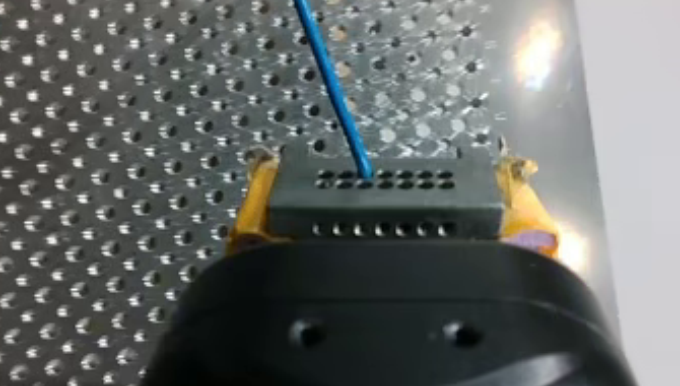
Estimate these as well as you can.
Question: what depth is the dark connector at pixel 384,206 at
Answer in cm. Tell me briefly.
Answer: The camera is separated from the dark connector at pixel 384,206 by 11.3 centimetres.

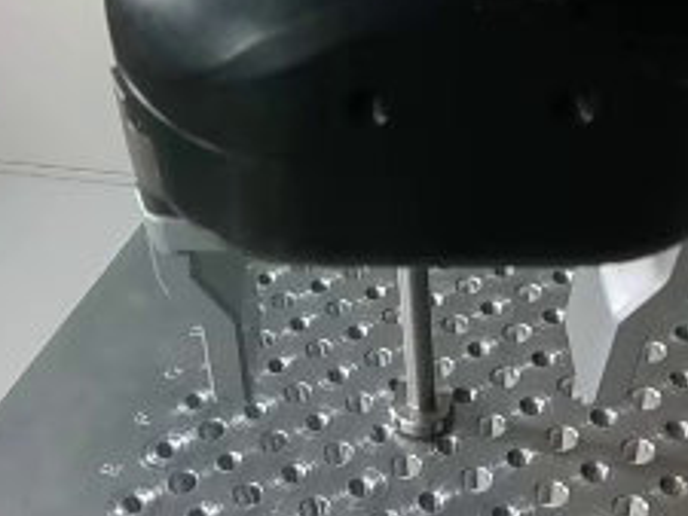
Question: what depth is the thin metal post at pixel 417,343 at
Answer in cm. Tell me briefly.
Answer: The camera is separated from the thin metal post at pixel 417,343 by 24.9 centimetres.

